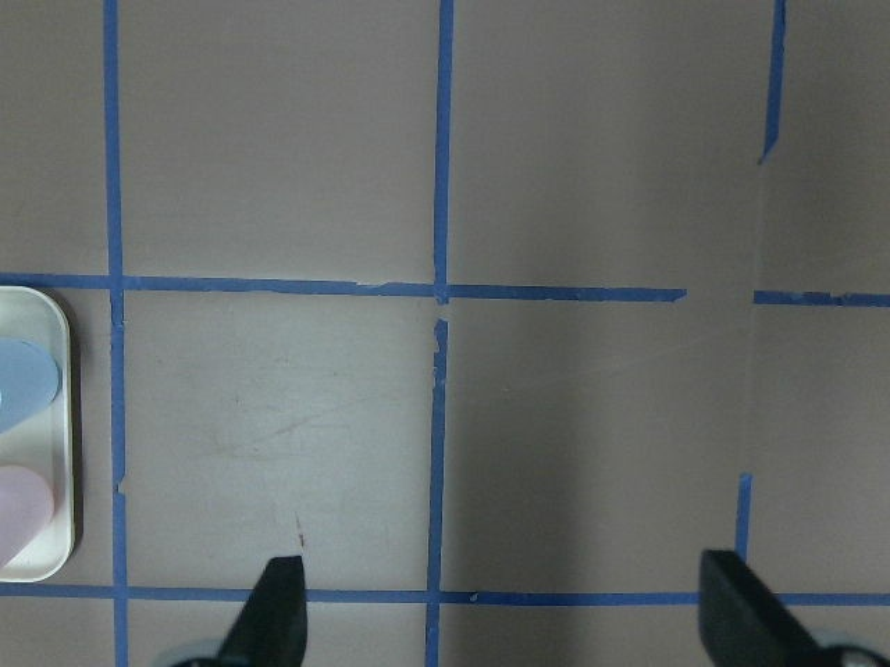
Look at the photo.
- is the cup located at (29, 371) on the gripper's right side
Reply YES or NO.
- NO
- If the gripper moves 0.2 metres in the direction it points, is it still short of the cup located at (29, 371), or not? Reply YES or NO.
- YES
